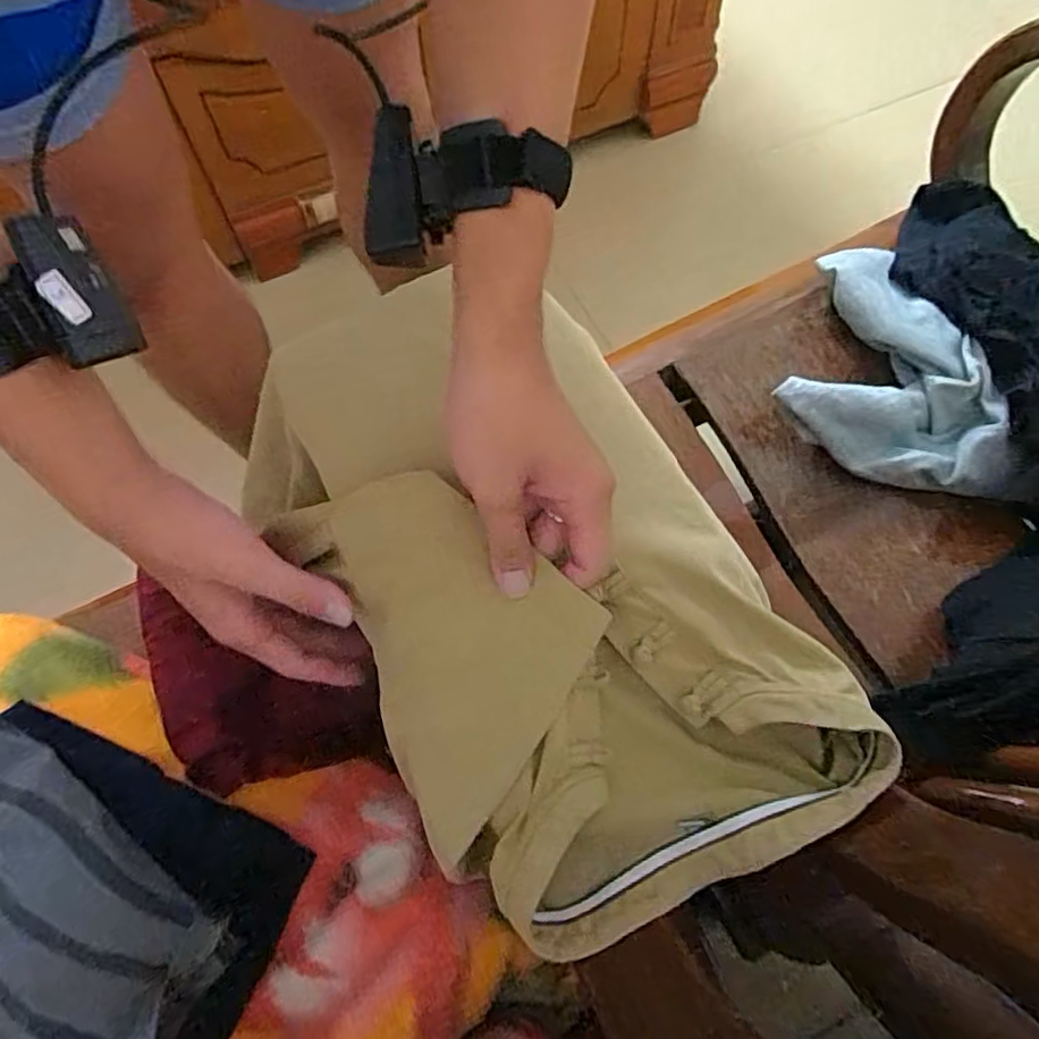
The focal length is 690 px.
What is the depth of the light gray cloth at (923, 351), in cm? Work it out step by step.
Endpoints: (818, 266), (1015, 485)
Real span ≈ 30.0 cm
Apparent span = √((1015 - 818)² + (485 - 266)²) = 295 px
Distance = focal length · real span / apparent span = 690 · 30.0 / 295 = 70.2 cm
